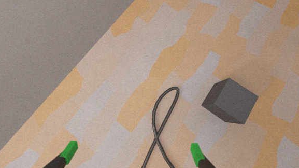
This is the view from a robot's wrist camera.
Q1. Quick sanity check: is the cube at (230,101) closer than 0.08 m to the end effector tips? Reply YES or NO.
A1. NO

